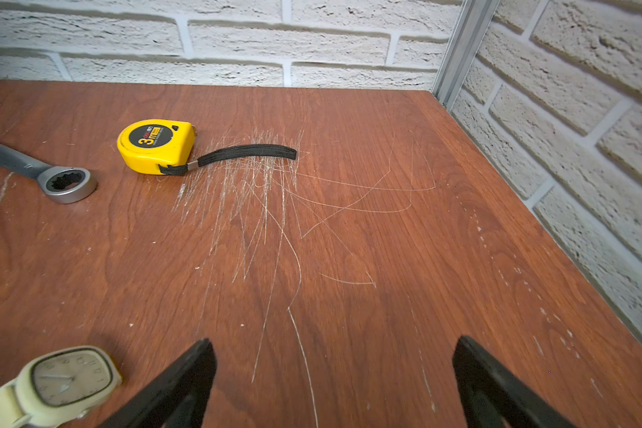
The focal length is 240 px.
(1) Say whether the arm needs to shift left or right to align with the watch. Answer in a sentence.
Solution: From the hand's current position, the watch is to the left.
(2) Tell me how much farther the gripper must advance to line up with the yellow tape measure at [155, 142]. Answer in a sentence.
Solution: Depth-wise, along the approach, the yellow tape measure at [155, 142] lies in front of the fingers by 15.2 centimetres.
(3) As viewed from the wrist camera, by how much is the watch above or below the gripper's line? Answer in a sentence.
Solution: Seen from the wrist camera, the watch sits off the gripper axis vertically, at 2.7 centimetres down.
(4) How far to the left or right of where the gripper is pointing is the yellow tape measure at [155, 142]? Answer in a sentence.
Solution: The left/right displacement of the yellow tape measure at [155, 142] relative to the tool tip is 16.0 centimetres left.
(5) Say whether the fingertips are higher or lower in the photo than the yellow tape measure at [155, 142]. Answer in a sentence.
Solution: In the photo, the fingertips appear lower than the yellow tape measure at [155, 142].
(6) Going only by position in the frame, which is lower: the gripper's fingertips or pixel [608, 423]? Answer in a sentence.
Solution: In the frame, pixel [608, 423] appears lower than the gripper's fingertips.
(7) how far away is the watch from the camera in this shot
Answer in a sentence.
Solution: The depth at the watch is 11.3 centimetres.
